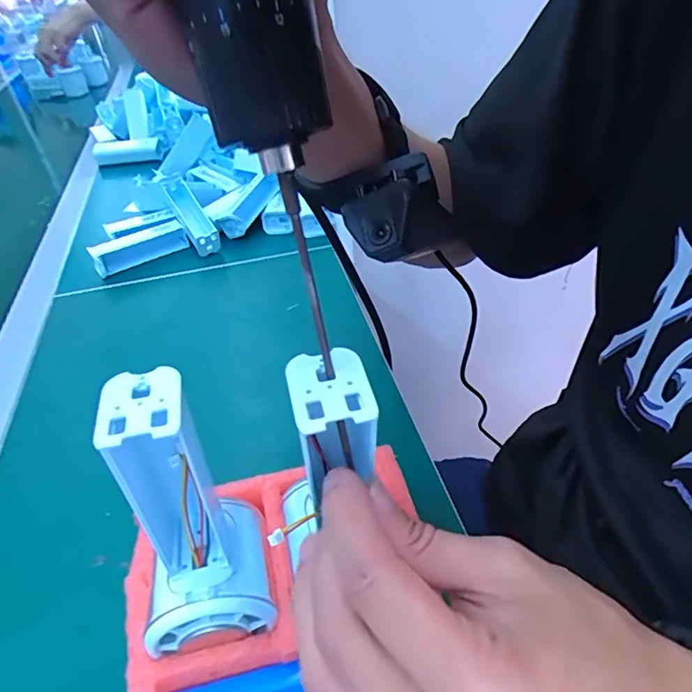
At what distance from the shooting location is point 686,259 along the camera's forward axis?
235mm

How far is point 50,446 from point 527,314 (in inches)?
25.17

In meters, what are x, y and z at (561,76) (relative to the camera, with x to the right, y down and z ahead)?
(0.105, -0.131, 0.244)

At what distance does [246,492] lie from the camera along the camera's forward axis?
27.5 centimetres

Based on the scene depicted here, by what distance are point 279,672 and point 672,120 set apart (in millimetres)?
299

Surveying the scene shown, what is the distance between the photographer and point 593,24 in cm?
22.4

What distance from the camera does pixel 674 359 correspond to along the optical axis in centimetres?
24.9

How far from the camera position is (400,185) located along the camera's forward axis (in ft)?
0.67

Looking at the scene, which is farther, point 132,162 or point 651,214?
point 132,162

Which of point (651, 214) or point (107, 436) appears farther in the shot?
point (651, 214)

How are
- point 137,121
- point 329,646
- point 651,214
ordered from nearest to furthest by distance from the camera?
point 329,646 < point 651,214 < point 137,121

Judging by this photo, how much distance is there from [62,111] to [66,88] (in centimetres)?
7.9

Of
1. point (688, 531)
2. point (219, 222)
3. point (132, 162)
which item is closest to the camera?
point (688, 531)

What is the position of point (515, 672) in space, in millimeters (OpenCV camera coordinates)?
(42, 80, 123)

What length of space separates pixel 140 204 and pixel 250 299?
0.24 metres

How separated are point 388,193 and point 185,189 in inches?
18.79

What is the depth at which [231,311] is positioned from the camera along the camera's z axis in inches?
19.29

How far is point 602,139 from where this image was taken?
24.8cm

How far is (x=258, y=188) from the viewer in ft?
1.96

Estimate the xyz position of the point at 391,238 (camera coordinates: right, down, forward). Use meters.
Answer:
(0.019, -0.044, 0.204)

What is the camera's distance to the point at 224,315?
48.7 centimetres

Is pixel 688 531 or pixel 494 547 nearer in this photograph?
pixel 494 547

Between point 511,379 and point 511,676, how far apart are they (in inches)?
27.54
